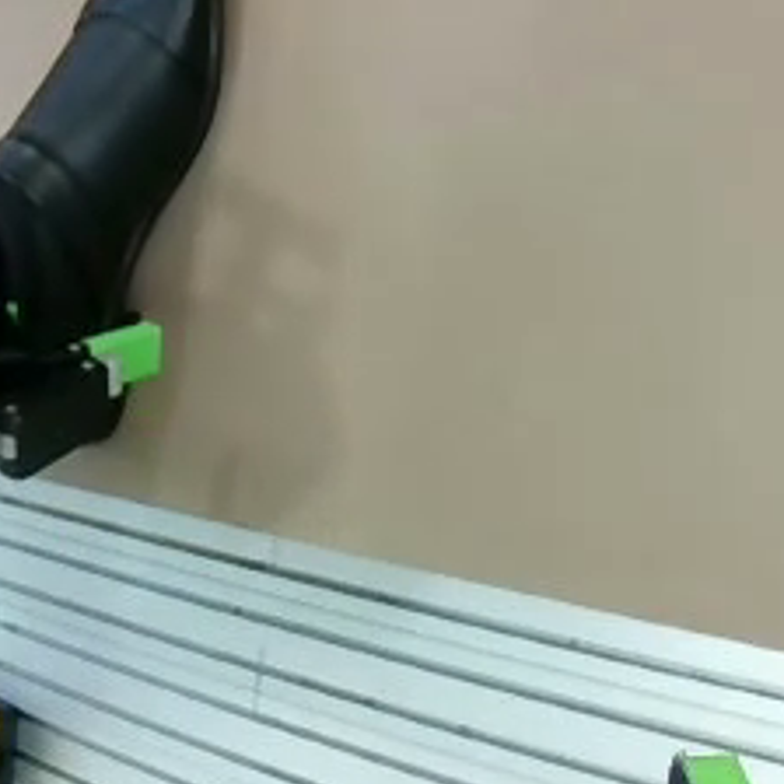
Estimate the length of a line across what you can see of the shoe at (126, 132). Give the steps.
Physical size ~ 7.8 cm
Edges: (36, 94), (191, 160)
Apparent size = sqrt((191 - 36)**2 + (160 - 94)**2) = 168 px
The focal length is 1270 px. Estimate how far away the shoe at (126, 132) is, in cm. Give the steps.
Depth = focal length * physical size / apparent size = 1270 * 7.8 / 168 = 59.0 cm
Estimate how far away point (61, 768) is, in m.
0.862
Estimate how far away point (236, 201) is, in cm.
57.8
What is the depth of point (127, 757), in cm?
82.1
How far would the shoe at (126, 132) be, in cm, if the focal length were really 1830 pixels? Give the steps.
Depth = focal length * physical size / apparent size = 1830 * 7.8 / 168 = 85.0 cm
